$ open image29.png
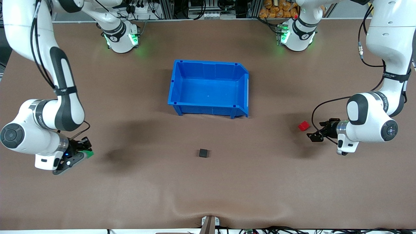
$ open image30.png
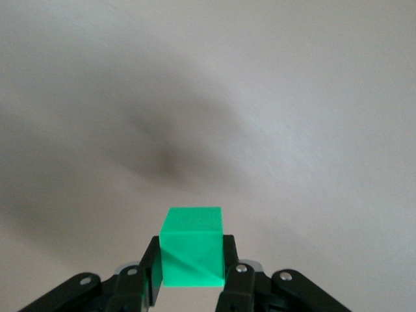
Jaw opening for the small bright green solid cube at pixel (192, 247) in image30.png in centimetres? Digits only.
3.3
